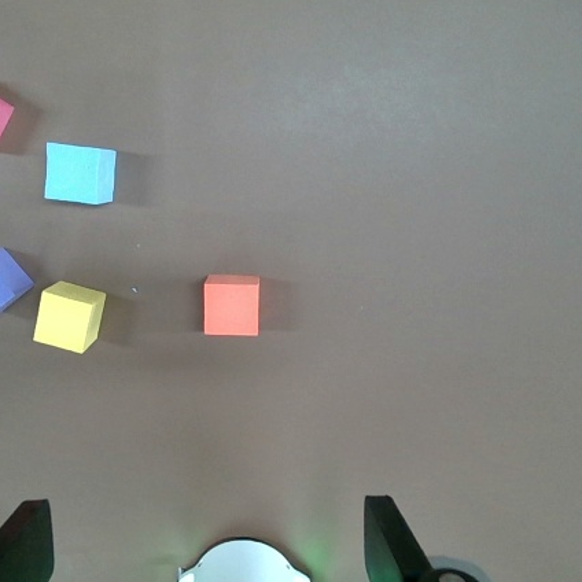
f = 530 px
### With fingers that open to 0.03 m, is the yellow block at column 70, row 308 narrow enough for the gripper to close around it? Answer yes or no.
no

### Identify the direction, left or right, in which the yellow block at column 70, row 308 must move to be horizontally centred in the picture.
right

